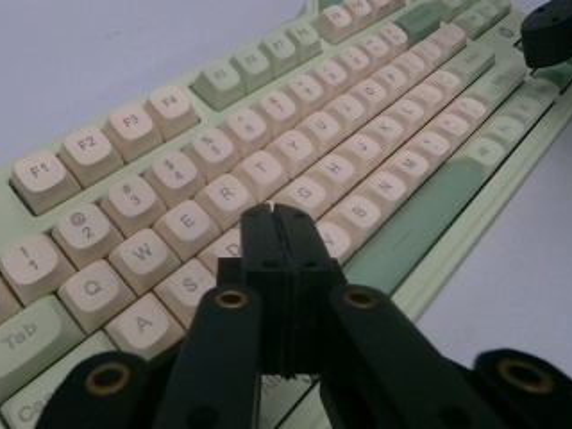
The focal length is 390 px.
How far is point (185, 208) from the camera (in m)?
0.138
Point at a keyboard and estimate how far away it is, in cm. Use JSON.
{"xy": [376, 120], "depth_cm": 17.6}
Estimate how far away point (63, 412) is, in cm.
5.2
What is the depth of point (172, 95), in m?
0.159
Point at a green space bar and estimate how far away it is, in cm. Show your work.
Pixel: (381, 263)
Edge pixels: (400, 210), (433, 242)
Span in pixels = √((433 − 400)² + (242 − 210)²) = 46 px
Real span ≈ 1.7 cm
Distance from the camera = focal length × real span / span in pixels = 390 × 1.7 / 46 = 14.4 cm
